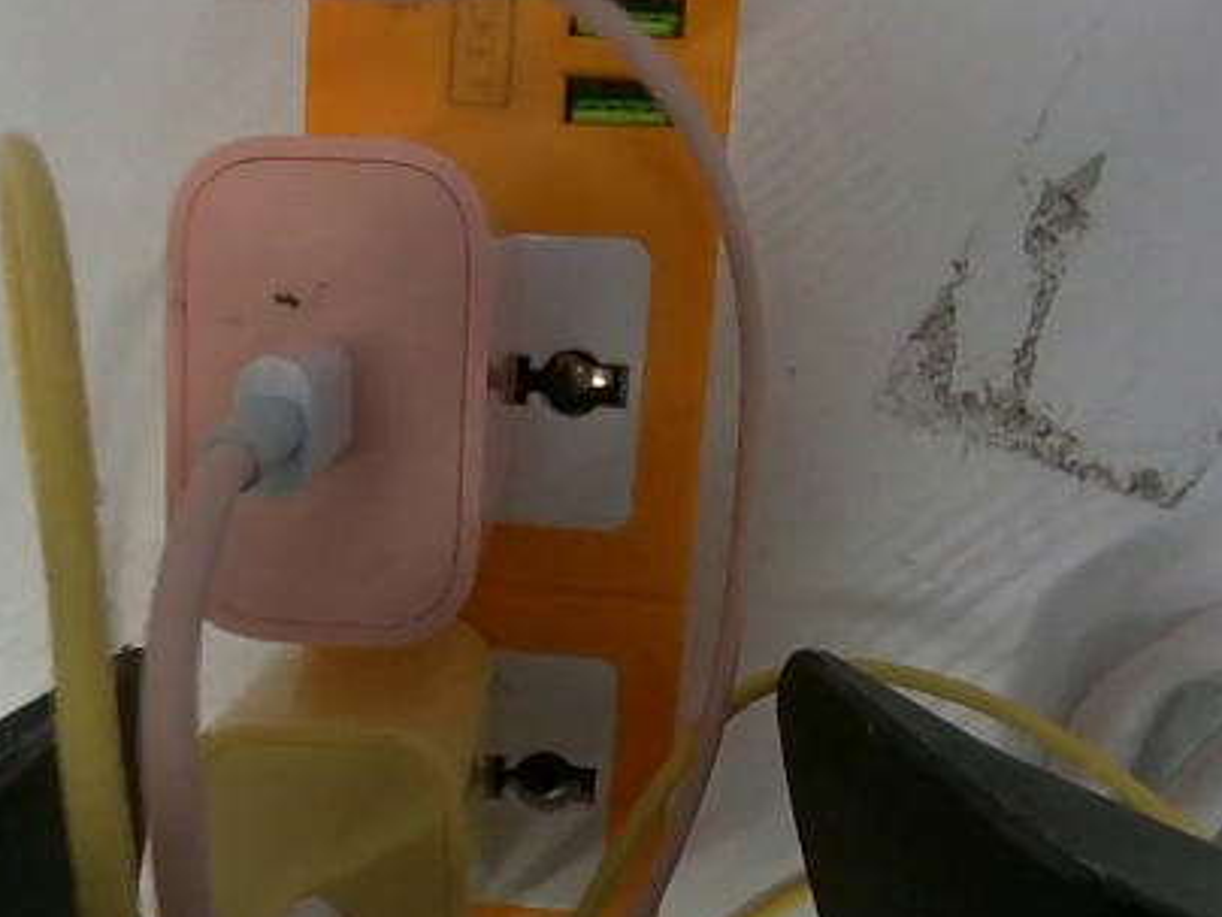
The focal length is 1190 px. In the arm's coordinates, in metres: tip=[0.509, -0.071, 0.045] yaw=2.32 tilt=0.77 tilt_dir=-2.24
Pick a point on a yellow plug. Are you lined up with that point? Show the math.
Yellow plug: pixel (340, 761)
Spot straight below the gripper: (469, 682)
Gap right in the picture ≈ -0.007 m
Gap up in the picture ≈ 0.001 m
Picture right, in the arm's axes = (cos(yaw), sin(yaw)) = (cos(2.32), sin(2.32)) = (-0.681, 0.732)
Picture up, in the arm's axes = (-sin(yaw), cos(yaw)) = (-0.732, -0.681)
Move = gap right * picture right + gap up * picture up = -0.007 * (-0.681, 0.732) + 0.001 * (-0.732, -0.681) = (0.004, -0.006) m
New position = tip + move = (0.509, -0.071) + (0.004, -0.006) = (0.513, -0.077) m
Length of the move = sqrt(0.004^2 + (-0.006)^2) = 0.007 m
Lined up (within 0.02 m)? 0.007 < 0.02, so yes
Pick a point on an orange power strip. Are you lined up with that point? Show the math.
Orange power strip: pixel (461, 80)
Spot straight below the gripper: (469, 682)
Gap right in the picture ≈ -0.005 m
Gap up in the picture ≈ 0.080 m
Picture right, in the arm's axes = (cos(yaw), sin(yaw)) = (cos(2.32), sin(2.32)) = (-0.681, 0.732)
Picture up, in the arm's axes = (-sin(yaw), cos(yaw)) = (-0.732, -0.681)
Move = gap right * picture right + gap up * picture up = -0.005 * (-0.681, 0.732) + 0.080 * (-0.732, -0.681) = (-0.055, -0.058) m
New position = tip + move = (0.509, -0.071) + (-0.055, -0.058) = (0.454, -0.129) m
Length of the move = sqrt((-0.055)^2 + (-0.058)^2) = 0.080 m
Lined up (within 0.02 m)? 0.080 >= 0.02, so no
